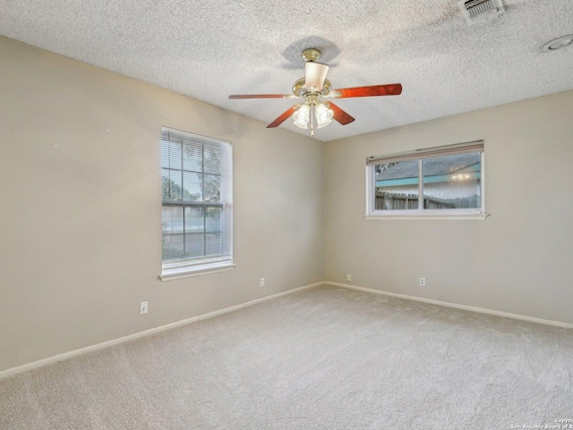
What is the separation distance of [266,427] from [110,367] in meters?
1.38

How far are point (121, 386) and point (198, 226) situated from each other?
1.75 m

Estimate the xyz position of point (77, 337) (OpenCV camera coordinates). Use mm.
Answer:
(-1743, 1021, 2479)

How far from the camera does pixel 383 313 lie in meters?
3.66

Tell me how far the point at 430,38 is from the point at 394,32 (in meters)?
0.30

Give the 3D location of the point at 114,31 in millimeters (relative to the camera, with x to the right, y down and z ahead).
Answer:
(-1220, -1297, 2120)

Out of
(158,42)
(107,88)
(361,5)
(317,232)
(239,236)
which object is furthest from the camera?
(317,232)

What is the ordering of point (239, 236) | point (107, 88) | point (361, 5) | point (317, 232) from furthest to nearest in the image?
1. point (317, 232)
2. point (239, 236)
3. point (107, 88)
4. point (361, 5)

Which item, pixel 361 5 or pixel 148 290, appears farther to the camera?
pixel 148 290

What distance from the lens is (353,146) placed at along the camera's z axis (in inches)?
189

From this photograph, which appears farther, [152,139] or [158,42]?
[152,139]

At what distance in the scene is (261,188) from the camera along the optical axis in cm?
411

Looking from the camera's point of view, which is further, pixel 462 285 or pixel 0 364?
pixel 462 285

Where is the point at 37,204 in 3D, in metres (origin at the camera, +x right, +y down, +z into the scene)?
(-1.92, -0.08, 2.29)

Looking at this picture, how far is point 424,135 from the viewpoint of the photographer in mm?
4153

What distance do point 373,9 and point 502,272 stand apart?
3.21 m

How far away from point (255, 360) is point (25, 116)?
8.50ft

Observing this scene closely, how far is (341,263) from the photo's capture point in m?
4.96

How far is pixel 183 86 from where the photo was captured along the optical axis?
2997 millimetres

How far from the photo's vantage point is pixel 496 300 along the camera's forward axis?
12.0 ft

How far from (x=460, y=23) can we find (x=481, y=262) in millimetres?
2724

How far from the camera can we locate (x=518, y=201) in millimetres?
3520

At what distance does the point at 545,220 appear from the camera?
133 inches
